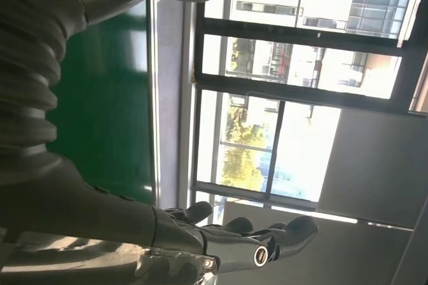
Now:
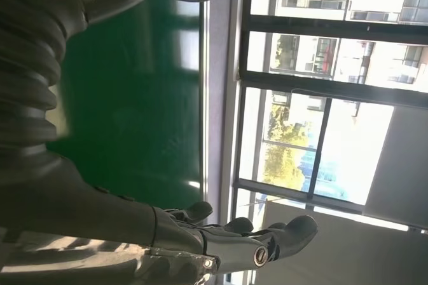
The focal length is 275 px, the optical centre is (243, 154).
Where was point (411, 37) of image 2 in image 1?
[355, 46]
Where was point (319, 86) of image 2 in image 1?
[273, 89]
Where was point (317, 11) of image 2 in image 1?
[271, 16]
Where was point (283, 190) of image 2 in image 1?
[243, 191]
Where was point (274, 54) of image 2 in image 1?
[230, 57]
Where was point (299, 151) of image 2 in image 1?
[258, 152]
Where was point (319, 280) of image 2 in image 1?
[278, 277]
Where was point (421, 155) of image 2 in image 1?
[366, 153]
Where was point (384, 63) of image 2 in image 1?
[334, 67]
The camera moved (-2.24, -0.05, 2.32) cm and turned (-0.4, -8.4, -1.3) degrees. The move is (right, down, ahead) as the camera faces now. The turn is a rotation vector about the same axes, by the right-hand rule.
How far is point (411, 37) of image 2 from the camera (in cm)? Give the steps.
Match in image 1: (355, 46)
Lens distortion: small
Corrected for the turn = (355, 46) rotated by (0.4, 8.4, 1.3) degrees = (409, 39)
Parallax in x = 409 - 411 = -2 px, too small to triangulate
Estimated depth ≈ 227.9 cm
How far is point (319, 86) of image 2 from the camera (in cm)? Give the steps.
Match in image 1: (273, 89)
Lens distortion: small
Corrected for the turn = (273, 89) rotated by (0.4, 8.4, 1.3) degrees = (316, 86)
Parallax in x = 316 - 319 = -3 px, too small to triangulate
Estimated depth ≈ 264.8 cm
